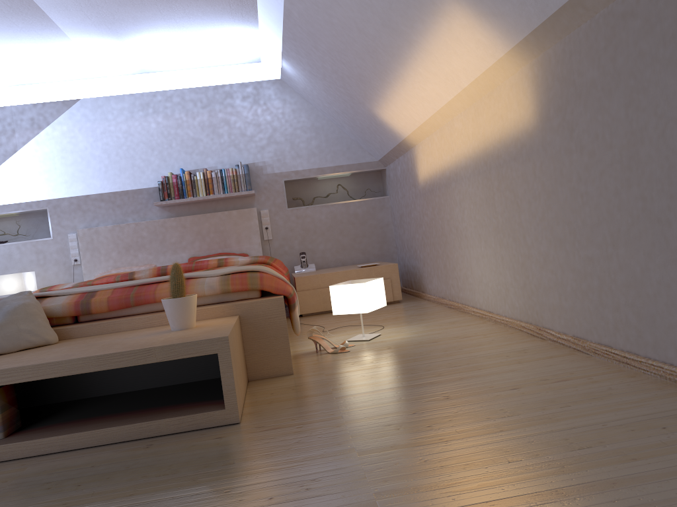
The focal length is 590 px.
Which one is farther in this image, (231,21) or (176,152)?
(176,152)

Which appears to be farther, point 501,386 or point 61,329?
point 61,329

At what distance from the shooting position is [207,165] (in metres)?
5.60

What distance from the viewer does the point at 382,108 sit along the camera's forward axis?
4.37 meters

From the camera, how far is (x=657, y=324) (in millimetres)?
1914

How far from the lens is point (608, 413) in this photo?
1.64 meters

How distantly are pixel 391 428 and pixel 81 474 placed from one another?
3.02 ft

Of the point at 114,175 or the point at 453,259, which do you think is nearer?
the point at 453,259

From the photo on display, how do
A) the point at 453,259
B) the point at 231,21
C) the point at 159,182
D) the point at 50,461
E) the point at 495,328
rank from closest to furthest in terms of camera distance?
1. the point at 50,461
2. the point at 495,328
3. the point at 453,259
4. the point at 231,21
5. the point at 159,182

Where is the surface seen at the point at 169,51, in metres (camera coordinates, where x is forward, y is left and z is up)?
(5.04, 1.45, 1.74)

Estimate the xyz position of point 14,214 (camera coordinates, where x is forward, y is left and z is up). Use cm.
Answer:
(564, 311, 38)

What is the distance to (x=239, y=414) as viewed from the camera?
204 cm

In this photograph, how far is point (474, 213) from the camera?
3476 mm

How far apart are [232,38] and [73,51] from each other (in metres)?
1.28

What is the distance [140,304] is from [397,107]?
2326 mm

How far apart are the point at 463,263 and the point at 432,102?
1043 millimetres

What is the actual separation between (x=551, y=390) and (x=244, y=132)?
171 inches

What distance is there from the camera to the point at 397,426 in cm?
177

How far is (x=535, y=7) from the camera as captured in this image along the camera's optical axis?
221 cm

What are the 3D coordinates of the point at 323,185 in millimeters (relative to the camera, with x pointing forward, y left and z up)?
(6024, 153, 696)

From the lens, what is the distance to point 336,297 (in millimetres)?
3307

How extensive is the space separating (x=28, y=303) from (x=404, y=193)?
11.0 ft

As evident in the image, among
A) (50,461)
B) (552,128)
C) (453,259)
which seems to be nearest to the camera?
(50,461)
